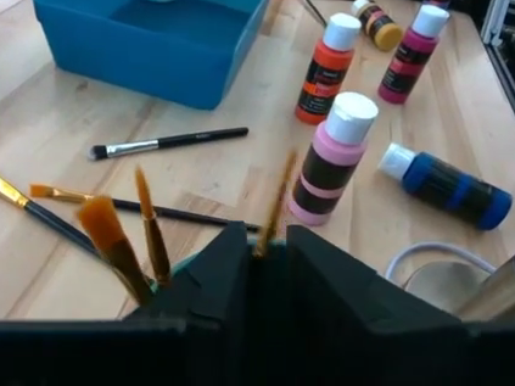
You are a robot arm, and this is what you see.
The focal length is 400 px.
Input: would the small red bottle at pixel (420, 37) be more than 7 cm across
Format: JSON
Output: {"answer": false}
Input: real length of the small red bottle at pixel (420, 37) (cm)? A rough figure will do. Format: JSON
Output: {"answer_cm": 10}
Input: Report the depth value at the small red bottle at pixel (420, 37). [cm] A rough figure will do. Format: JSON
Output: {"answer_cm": 38}
